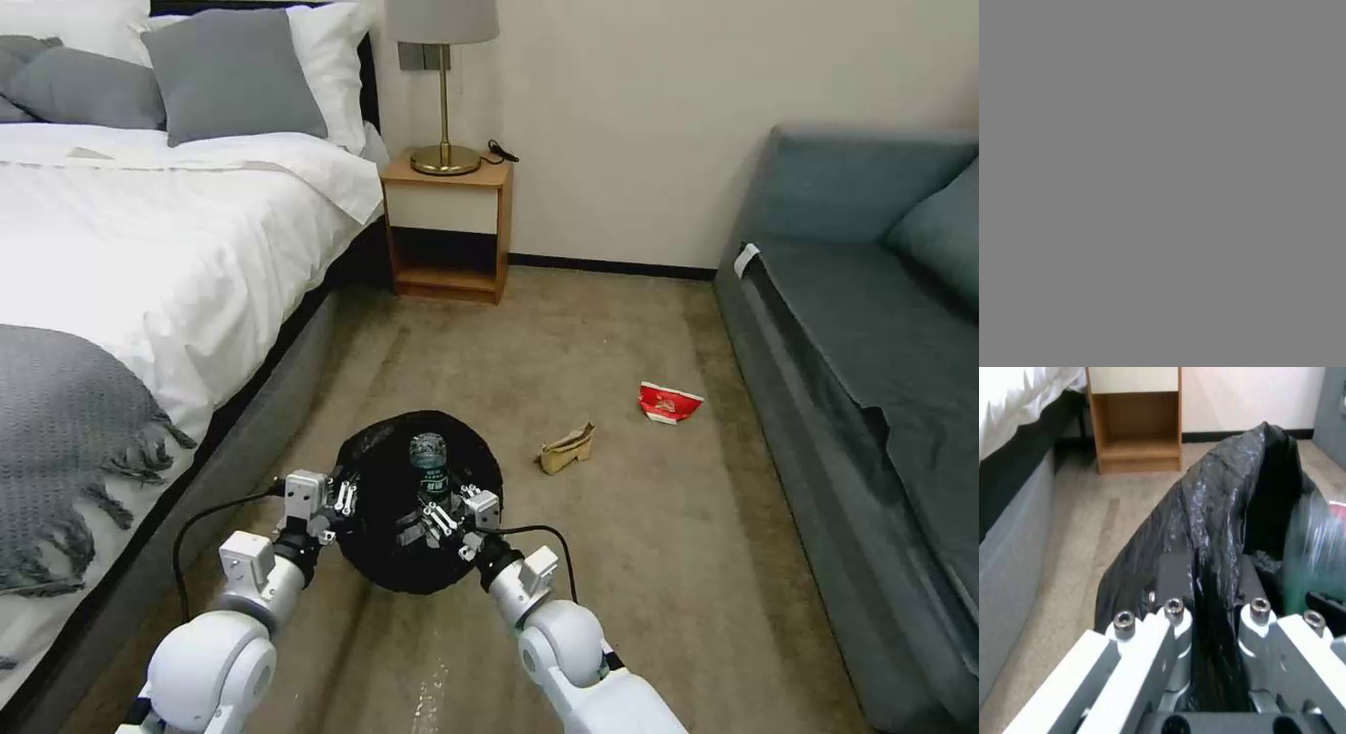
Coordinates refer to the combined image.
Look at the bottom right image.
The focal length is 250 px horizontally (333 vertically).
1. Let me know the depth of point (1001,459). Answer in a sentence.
The depth at point (1001,459) is 58.6 cm.
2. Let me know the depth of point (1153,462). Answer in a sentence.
The depth at point (1153,462) is 118.9 cm.
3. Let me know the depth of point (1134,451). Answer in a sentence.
The depth at point (1134,451) is 120.2 cm.
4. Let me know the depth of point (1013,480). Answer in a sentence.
The depth at point (1013,480) is 64.7 cm.
